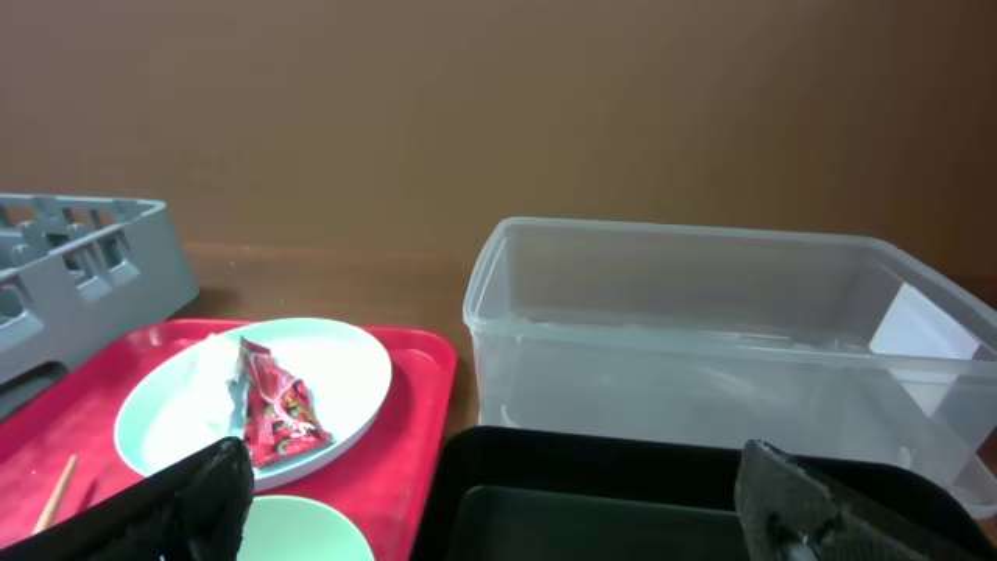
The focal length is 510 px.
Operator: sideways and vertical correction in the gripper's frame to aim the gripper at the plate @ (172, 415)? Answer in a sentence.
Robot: It's 23.4 centimetres left and 16.9 centimetres down in the gripper's frame.
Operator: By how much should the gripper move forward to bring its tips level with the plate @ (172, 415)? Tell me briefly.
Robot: 21.5 centimetres or so.
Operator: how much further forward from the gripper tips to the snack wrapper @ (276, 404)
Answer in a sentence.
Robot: It's 21.8 centimetres.
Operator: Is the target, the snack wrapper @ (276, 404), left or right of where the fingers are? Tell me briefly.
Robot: From what I can see, left.
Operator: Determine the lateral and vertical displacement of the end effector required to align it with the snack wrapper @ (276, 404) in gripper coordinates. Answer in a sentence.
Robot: Move 15.7 centimetres left and 16.1 centimetres down.
